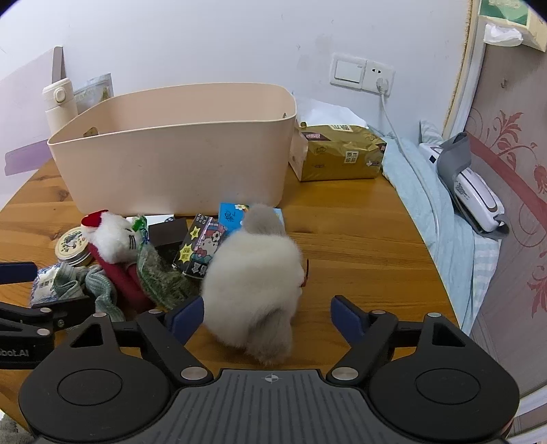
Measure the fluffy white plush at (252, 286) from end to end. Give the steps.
Physical size: about 8.6 cm
Edges: (241, 347), (262, 234)
Apparent size = sqrt((262 - 241)^2 + (347 - 234)^2) = 115 px
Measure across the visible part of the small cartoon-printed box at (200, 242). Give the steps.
Physical size: about 5.2 cm
Edges: (185, 274), (213, 217)
Apparent size = sqrt((213 - 185)^2 + (274 - 217)^2) = 64 px
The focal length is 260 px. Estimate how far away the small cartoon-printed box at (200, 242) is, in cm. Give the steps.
Depth = focal length * physical size / apparent size = 260 * 5.2 / 64 = 21.1 cm
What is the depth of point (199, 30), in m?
0.451
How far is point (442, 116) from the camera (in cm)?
58.9
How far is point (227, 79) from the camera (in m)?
0.553
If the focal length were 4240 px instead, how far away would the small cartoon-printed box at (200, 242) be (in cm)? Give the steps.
Depth = focal length * physical size / apparent size = 4240 * 5.2 / 64 = 344.5 cm
